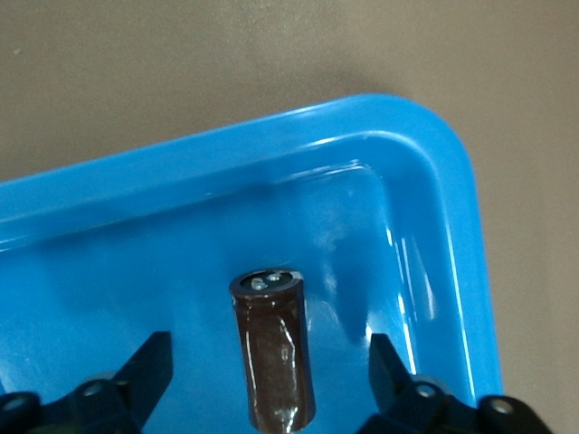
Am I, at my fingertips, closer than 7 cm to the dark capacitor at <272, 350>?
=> Yes.
